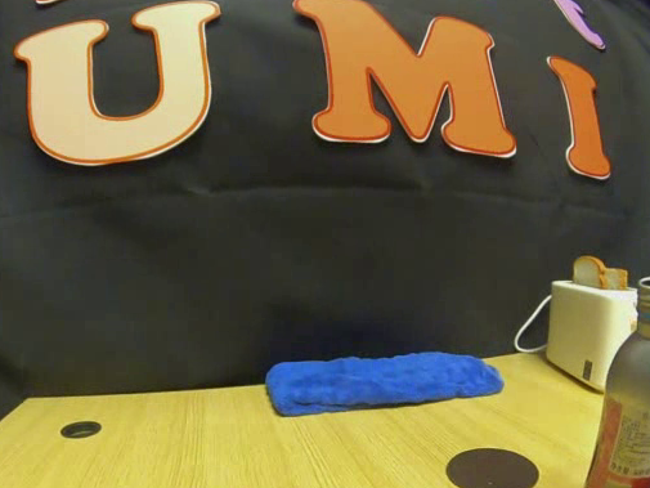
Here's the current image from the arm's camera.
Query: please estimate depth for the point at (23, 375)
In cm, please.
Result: About 45.9 cm
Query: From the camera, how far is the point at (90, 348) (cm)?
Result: About 49.6 cm
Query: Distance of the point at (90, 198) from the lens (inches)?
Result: About 19.4 in
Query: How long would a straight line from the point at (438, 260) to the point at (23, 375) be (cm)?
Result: About 66.8 cm
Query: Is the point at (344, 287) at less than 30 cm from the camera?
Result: No
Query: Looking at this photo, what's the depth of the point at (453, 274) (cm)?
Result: About 61.8 cm
